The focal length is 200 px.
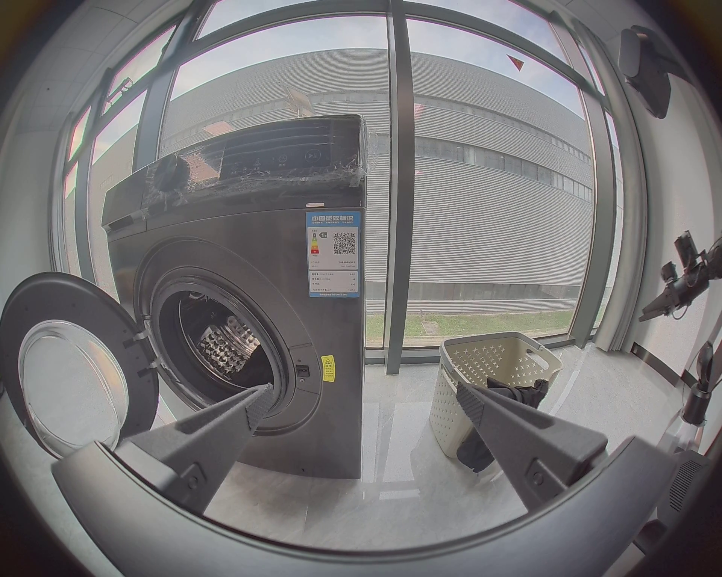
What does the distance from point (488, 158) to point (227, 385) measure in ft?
4.494

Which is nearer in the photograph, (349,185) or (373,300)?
(349,185)

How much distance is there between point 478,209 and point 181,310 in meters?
1.200

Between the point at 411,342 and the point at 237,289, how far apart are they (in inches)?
38.32

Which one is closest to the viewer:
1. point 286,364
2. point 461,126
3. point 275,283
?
point 275,283

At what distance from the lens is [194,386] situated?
0.348 m

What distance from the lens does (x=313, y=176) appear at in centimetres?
20.3

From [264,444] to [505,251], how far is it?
129.0 cm

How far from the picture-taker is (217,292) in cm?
26.3

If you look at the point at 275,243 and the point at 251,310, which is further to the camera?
the point at 251,310

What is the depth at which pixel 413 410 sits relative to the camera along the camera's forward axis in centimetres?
71.3

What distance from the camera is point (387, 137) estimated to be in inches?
28.93

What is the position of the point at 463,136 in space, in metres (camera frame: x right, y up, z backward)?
(0.494, 0.726, -0.719)

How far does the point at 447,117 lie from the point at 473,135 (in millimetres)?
153

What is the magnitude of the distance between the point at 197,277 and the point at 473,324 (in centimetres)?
121.8

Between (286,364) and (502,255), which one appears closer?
(286,364)

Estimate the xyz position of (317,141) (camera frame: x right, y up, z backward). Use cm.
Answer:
(-5.1, 17.6, -19.6)

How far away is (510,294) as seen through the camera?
0.969m

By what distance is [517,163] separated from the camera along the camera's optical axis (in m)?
0.741

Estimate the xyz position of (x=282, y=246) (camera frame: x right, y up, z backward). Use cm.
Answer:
(-9.9, 5.4, -23.7)

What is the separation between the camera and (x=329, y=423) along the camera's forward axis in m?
0.341

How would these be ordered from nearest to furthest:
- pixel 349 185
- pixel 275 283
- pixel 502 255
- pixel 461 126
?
pixel 349 185, pixel 275 283, pixel 461 126, pixel 502 255

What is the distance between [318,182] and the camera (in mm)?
208
